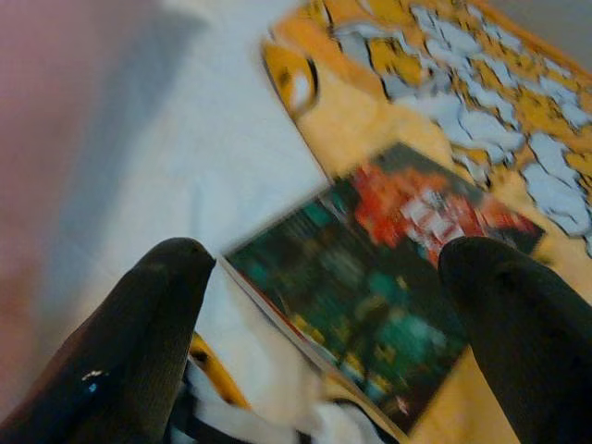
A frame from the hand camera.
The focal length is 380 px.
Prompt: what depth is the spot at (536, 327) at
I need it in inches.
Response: approximately 2.6in

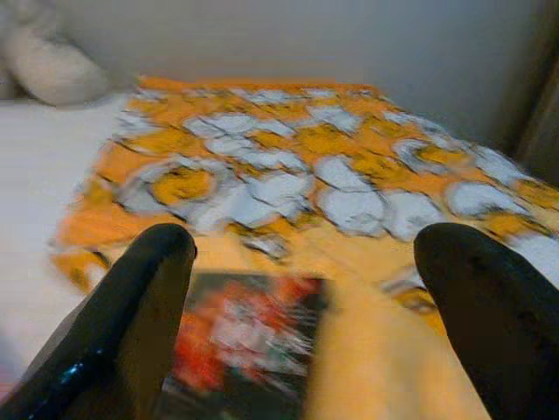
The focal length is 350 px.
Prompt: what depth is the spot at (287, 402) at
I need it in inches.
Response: approximately 9.8in

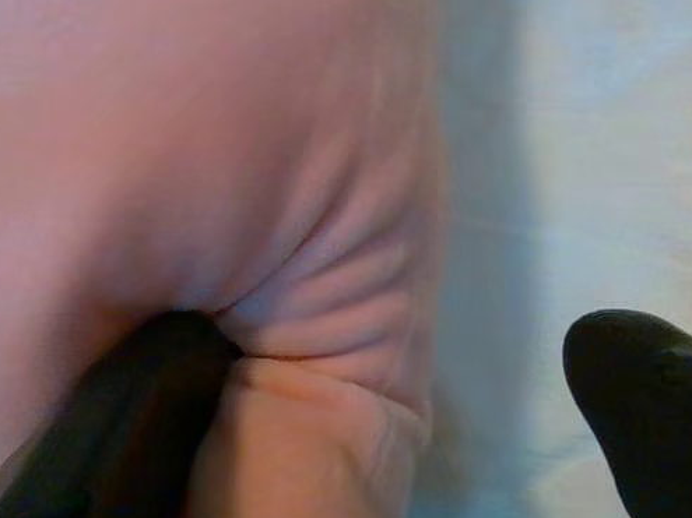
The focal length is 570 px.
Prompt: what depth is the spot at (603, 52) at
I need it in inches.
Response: approximately 8.4in

